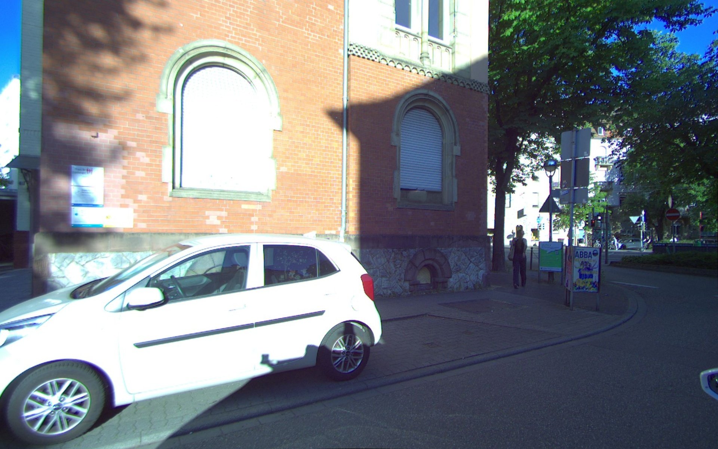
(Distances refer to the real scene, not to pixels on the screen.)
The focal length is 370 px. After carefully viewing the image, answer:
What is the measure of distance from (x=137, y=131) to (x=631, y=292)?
12.0m

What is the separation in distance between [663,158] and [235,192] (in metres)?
19.3

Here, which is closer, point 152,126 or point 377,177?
point 152,126

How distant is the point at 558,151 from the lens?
26.8ft

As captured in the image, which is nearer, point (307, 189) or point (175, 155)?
point (175, 155)

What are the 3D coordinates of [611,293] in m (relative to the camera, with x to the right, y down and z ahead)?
(6.37, 1.63, 9.39)

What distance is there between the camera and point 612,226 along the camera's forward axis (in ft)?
176

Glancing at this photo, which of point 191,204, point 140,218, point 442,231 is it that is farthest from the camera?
point 442,231

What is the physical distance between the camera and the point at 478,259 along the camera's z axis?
985 centimetres

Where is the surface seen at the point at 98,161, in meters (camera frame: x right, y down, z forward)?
(-4.19, -1.01, 5.87)

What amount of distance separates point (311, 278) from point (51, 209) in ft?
15.2

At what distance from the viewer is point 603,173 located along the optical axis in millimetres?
53844

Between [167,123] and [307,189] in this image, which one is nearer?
[167,123]

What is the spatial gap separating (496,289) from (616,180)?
56732 millimetres

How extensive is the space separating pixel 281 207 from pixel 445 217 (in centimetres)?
427

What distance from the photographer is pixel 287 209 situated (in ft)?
24.5

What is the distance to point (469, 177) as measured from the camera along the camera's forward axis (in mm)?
9845

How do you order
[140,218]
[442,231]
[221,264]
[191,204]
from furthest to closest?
[442,231], [191,204], [140,218], [221,264]

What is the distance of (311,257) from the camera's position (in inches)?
153

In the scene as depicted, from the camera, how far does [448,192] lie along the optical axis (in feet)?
31.2

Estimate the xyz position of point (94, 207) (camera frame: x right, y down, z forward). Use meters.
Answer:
(-4.25, -0.29, 5.84)

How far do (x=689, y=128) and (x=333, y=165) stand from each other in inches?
630

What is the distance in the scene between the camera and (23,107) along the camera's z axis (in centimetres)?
1104
